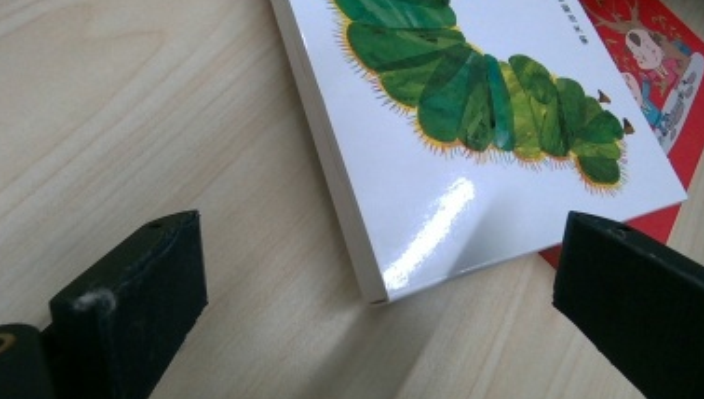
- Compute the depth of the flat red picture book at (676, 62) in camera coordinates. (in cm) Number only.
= 20.6
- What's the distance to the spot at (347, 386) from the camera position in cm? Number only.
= 11.5
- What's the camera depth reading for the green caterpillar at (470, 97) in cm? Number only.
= 13.1
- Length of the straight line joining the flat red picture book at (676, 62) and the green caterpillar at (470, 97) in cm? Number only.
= 15.1
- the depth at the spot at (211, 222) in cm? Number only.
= 11.8
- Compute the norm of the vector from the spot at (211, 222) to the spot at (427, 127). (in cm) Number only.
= 7.0
